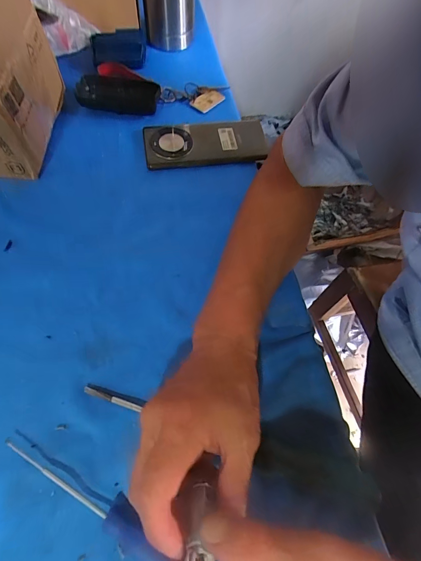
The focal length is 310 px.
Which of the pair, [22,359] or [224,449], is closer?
[224,449]

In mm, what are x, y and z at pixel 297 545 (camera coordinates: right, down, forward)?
(47, 143, 168)

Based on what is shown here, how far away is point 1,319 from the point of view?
303 millimetres

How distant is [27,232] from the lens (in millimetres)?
353

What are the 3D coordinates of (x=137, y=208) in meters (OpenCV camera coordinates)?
(-0.087, -0.087, 0.373)

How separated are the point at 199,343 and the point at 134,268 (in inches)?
4.89

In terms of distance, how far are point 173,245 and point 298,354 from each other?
0.175 metres

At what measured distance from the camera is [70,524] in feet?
0.786

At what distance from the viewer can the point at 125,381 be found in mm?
286

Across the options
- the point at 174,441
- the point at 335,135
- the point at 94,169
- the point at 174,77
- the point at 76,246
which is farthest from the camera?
the point at 174,77

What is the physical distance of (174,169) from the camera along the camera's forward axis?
0.394m

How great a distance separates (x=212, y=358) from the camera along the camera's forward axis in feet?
0.798

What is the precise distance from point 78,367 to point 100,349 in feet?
0.080

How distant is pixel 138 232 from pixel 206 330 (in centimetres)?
15.3

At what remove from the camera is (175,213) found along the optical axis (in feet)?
1.181

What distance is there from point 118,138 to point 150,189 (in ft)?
0.324

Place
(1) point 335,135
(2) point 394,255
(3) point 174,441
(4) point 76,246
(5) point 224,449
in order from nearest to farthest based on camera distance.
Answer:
1. (3) point 174,441
2. (5) point 224,449
3. (1) point 335,135
4. (4) point 76,246
5. (2) point 394,255

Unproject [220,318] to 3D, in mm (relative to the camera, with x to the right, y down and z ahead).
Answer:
(8, 33, 269)

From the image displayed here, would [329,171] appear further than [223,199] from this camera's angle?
No

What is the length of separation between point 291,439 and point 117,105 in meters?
0.464

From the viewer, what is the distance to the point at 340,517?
245 millimetres

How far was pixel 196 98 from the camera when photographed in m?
0.444

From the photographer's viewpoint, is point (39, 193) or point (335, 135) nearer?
point (335, 135)
